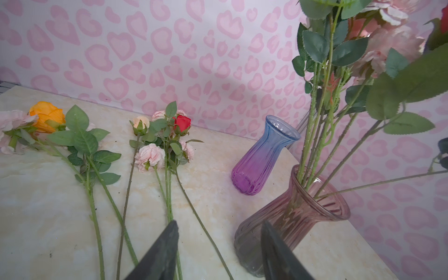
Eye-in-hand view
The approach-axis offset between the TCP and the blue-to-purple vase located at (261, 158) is 12 in.
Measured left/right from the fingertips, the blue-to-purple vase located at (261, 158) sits 5 in right.
